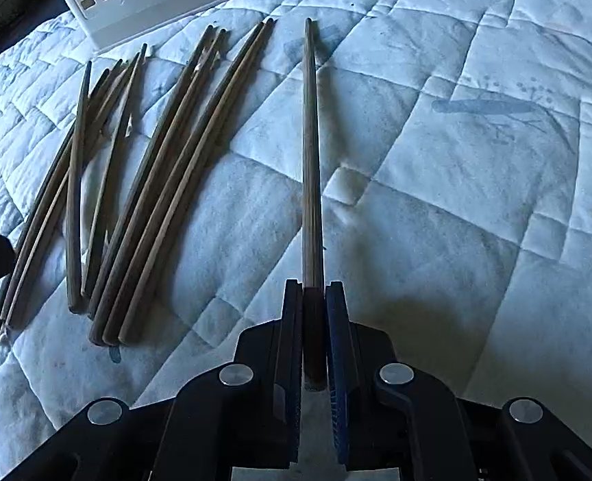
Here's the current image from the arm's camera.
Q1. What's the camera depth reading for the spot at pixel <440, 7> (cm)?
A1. 23.2

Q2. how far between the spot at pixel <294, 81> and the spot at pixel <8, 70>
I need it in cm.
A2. 48.3

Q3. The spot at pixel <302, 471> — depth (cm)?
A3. 11.6

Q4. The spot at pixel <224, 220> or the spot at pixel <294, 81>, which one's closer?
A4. spot at pixel <224, 220>

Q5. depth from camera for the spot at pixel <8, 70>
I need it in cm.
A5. 45.4

